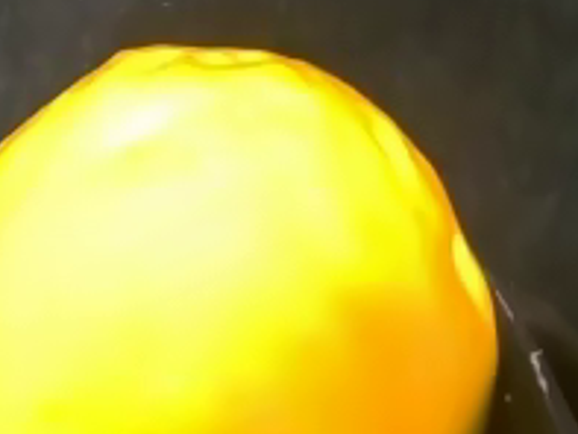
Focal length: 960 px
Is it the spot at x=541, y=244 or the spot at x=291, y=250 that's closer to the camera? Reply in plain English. It's the spot at x=291, y=250.
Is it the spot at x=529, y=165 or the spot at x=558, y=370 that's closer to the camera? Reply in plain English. It's the spot at x=558, y=370.
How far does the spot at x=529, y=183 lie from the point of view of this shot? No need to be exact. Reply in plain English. It's roughly 145 millimetres from the lens.
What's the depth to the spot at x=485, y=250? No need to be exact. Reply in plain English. 146 millimetres.
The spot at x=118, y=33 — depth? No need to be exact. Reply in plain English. Approximately 131 millimetres.
